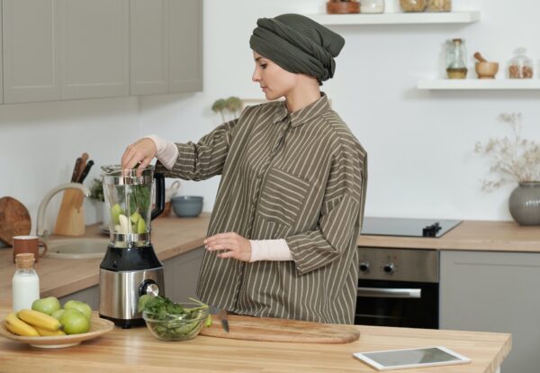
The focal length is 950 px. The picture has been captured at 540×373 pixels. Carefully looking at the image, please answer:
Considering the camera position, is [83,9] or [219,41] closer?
[83,9]

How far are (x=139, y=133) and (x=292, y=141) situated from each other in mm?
2456

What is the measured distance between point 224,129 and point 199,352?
90 cm

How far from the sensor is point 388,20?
4.43 m

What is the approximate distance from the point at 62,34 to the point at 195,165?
942mm

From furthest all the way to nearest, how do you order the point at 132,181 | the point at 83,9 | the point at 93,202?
1. the point at 93,202
2. the point at 83,9
3. the point at 132,181

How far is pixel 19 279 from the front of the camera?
97.5 inches

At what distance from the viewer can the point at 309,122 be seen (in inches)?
106

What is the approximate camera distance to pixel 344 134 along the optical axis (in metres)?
2.66

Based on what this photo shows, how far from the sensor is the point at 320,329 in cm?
238

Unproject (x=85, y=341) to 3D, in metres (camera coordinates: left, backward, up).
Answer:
(0.44, -2.29, -0.37)

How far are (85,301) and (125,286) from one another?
802 mm

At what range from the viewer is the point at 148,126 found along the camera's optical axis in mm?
5027

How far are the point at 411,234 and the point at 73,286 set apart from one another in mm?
1639

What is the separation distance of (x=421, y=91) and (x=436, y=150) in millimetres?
297

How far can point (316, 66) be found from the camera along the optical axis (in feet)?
8.80

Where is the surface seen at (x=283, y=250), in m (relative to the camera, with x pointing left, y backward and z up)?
(-0.03, -2.52, -0.17)

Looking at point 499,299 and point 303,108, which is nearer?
point 303,108

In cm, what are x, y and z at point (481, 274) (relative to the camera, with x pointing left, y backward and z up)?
(-89, -402, -37)

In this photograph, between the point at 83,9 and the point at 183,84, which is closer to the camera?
the point at 83,9

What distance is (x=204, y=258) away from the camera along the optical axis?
112 inches

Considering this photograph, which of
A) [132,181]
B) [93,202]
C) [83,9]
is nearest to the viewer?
[132,181]

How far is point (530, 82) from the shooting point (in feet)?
14.1
